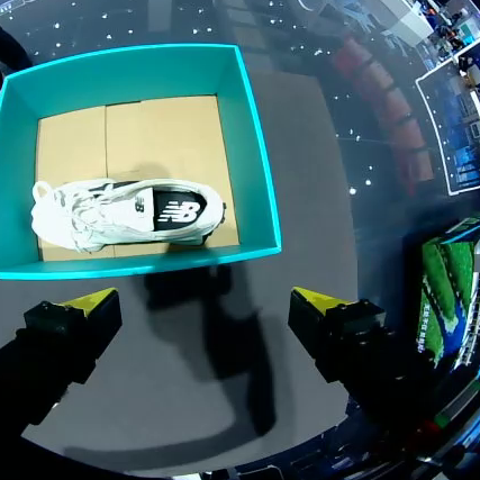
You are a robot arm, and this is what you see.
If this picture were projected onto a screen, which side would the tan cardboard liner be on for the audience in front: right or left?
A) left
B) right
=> A
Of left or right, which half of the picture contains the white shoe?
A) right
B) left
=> B
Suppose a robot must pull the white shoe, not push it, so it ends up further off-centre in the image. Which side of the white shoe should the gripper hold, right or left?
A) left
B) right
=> A
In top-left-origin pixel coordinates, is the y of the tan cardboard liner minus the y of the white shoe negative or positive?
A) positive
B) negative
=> B
